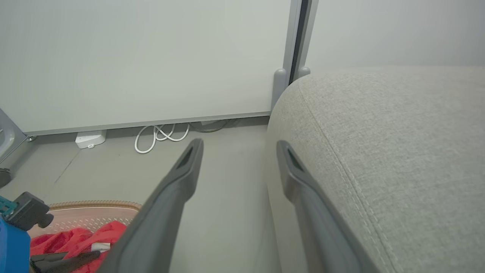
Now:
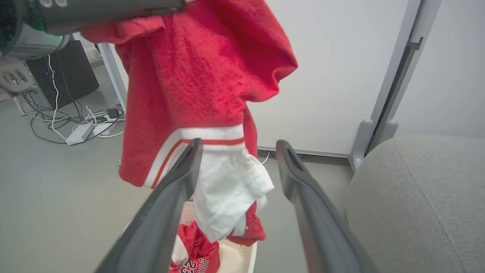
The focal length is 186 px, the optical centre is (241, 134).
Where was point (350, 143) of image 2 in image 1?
[268, 99]
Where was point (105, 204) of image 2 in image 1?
out of view
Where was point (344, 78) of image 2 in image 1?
[246, 21]
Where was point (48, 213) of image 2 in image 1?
out of view
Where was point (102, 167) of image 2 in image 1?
out of view
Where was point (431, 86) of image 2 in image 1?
[335, 23]
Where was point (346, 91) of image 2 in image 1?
[251, 37]
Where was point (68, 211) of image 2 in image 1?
out of view
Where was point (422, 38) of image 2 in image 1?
out of view
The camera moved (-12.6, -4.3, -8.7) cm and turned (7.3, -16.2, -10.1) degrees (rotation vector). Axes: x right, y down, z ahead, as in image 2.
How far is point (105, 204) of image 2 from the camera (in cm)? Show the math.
Same point in image 1: out of view, so can't triangulate
Estimated depth: about 68.5 cm
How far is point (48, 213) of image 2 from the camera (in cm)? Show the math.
Same point in image 1: out of view, so can't triangulate
Estimated depth: about 65.9 cm
